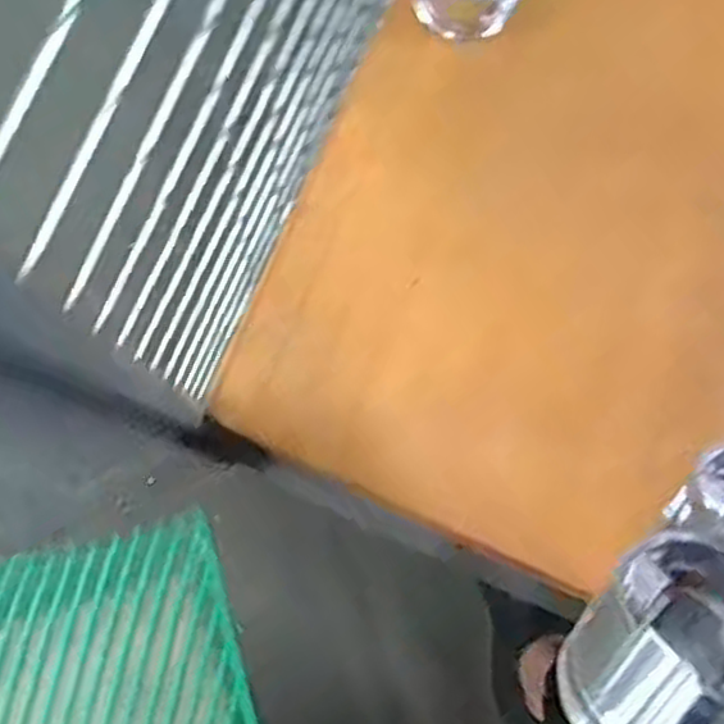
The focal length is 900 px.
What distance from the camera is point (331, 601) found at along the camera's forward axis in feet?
3.83

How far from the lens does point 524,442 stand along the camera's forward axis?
794 millimetres

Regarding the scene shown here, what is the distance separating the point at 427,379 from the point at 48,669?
16.20 inches

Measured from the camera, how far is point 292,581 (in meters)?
1.17

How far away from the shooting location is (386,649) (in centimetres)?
116.4

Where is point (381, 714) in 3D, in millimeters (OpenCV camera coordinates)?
(24, 443, 1156)

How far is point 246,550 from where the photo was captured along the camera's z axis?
117.1 cm

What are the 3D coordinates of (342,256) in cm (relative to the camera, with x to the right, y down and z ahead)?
(-1.6, -8.8, 75.6)

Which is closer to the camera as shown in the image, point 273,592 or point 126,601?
point 126,601

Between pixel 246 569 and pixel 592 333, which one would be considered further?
pixel 246 569

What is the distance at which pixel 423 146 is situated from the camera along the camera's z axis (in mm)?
752

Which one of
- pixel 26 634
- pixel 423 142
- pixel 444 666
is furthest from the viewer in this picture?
pixel 444 666

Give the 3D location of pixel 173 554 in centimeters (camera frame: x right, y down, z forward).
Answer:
(-9.9, 10.1, 47.4)

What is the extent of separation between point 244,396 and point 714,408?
1.382 feet

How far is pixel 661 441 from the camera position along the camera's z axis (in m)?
0.83

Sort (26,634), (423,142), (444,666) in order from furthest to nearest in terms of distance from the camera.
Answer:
(444,666), (423,142), (26,634)

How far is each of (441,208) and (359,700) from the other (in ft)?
2.25

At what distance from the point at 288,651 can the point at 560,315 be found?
0.60 meters

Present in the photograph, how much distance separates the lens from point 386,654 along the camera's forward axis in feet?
3.82

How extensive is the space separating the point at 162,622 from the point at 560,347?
46.5 cm

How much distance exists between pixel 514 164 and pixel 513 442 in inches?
9.43

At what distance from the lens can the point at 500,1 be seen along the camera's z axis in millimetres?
763
